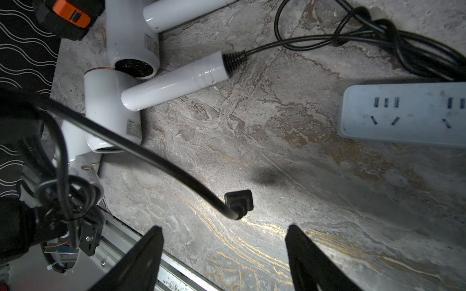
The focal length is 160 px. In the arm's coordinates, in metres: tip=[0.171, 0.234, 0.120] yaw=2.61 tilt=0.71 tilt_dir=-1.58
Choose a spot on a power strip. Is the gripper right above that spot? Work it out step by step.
Power strip: at (411, 113)
Spot straight below the gripper: (263, 200)
Error right in the image ≈ 0.127 m
Error up in the image ≈ 0.078 m
Image right, in the arm's axes = (cos(yaw), sin(yaw)) = (cos(2.61), sin(2.61)) = (-0.862, 0.507)
Image up, in the arm's axes = (-sin(yaw), cos(yaw)) = (-0.507, -0.862)
Move = error right × image right + error up × image up = 0.127 × (-0.862, 0.507) + 0.078 × (-0.507, -0.862) = (-0.149, -0.003) m
Goal = tip + move = (0.171, 0.234) + (-0.149, -0.003) = (0.022, 0.231) m
Length of the move = √((-0.149)² + (-0.003)²) = 0.149 m
Lined up (within 0.02 m)? 0.149 ≥ 0.02, so no
